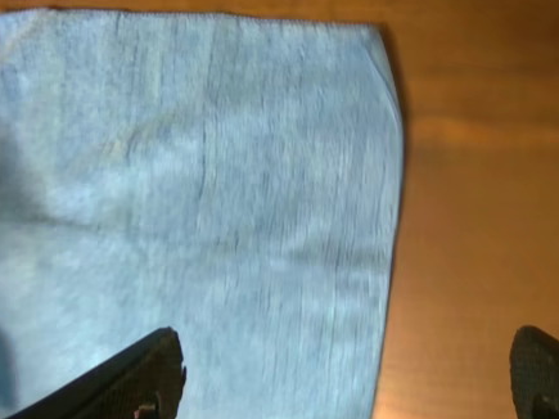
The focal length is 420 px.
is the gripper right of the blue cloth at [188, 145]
yes
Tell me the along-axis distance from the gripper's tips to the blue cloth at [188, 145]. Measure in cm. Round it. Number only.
20
